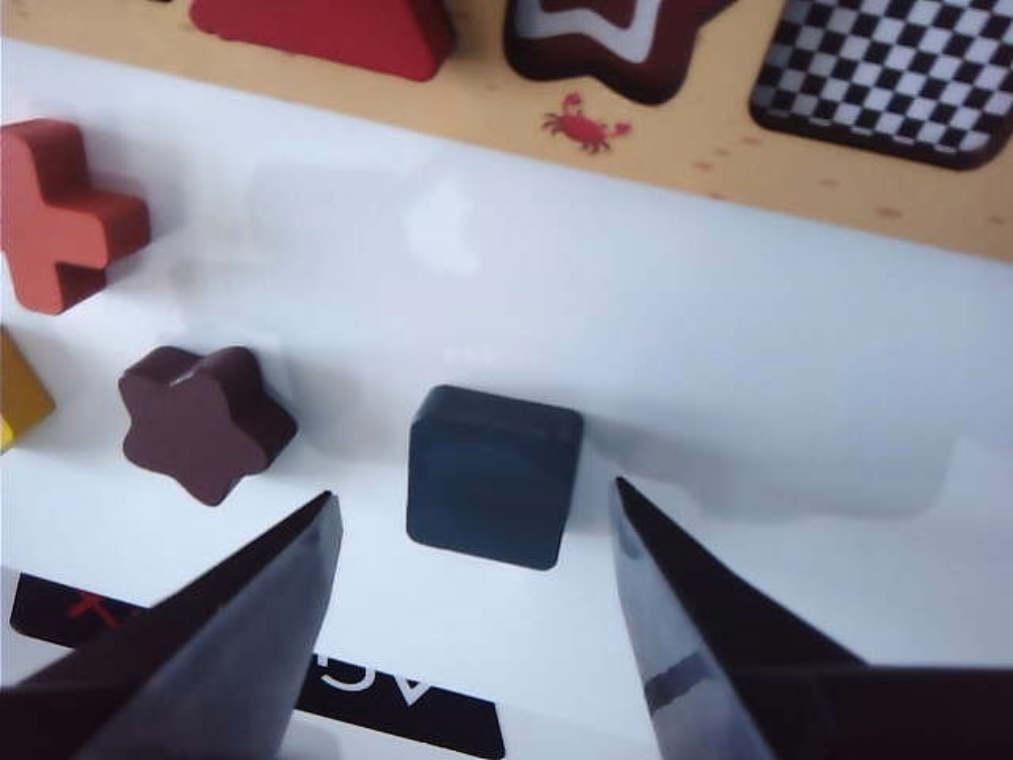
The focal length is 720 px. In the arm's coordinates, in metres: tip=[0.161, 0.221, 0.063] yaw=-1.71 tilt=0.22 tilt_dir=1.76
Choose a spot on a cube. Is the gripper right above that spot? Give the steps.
Cube: at (493, 475)
Going straight down, the gripper lands at: (477, 494)
Error right in the image ≈ 0.002 m
Error up in the image ≈ 0.005 m
Image right, in the arm's axes = (cos(yaw), sin(yaw)) = (cos(-1.71), sin(-1.71)) = (-0.139, -0.990)
Image up, in the arm's axes = (-sin(yaw), cos(yaw)) = (0.990, -0.139)
Move = error right * image right + error up * image up = 0.002 * (-0.139, -0.990) + 0.005 * (0.990, -0.139) = (0.005, -0.003) m
Goal = tip + move = (0.161, 0.221) + (0.005, -0.003) = (0.166, 0.218) m
Length of the move = sqrt(0.005^2 + (-0.003)^2) = 0.006 m
Lined up (within 0.02 m)? 0.006 < 0.02, so yes
